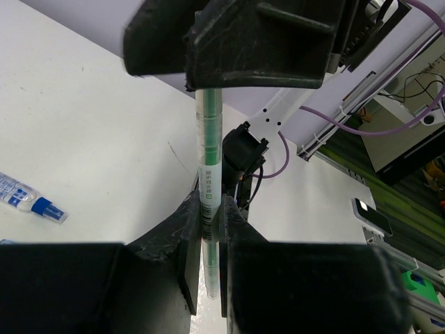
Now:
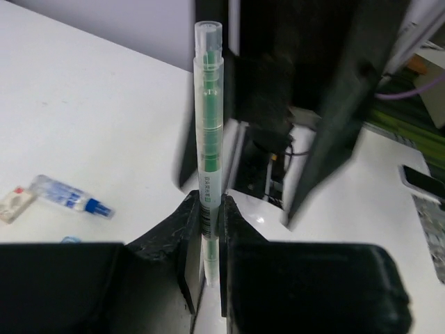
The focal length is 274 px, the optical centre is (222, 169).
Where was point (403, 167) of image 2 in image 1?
[355, 200]
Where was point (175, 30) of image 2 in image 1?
hidden
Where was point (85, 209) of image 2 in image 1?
[31, 209]
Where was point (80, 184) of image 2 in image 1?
[29, 180]
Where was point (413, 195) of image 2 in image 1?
[363, 227]
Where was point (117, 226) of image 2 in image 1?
[69, 232]
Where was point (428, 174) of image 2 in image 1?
[375, 209]
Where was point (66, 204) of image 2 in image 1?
[9, 202]
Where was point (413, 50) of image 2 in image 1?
[371, 95]
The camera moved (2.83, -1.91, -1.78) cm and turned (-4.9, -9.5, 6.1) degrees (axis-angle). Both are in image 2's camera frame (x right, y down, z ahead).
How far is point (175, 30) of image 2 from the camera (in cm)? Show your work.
Same point in image 1: hidden, so can't triangulate
Depth by eye ≈ 72.1 cm
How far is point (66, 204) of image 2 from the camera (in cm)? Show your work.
Same point in image 1: (9, 202)
Lens distortion: small
Corrected for the turn = (9, 202) rotated by (4.9, 9.5, -6.1) degrees = (78, 194)
Parallax in x = 78 − 66 = 12 px
Pixels from centre = 78 − 222 = -144 px
Depth = (focal length × move right − pixels from centre × move ahead) / parallax = (274 × 2.83 − (-144) × (-1.78)) / 12 = (775.42 − 256.32) / 12 = 519.1 / 12 = 43.3 cm
